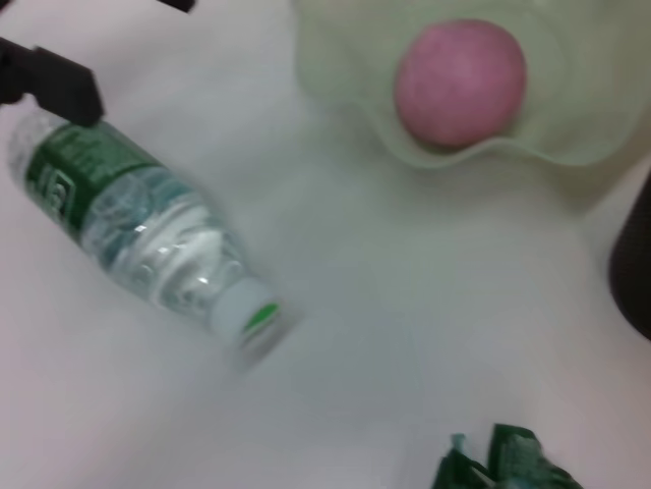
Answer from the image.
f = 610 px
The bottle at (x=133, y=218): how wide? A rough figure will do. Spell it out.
six centimetres
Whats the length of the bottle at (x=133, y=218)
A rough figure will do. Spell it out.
eighteen centimetres
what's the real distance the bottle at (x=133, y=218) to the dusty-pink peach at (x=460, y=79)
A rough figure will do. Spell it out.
sixteen centimetres
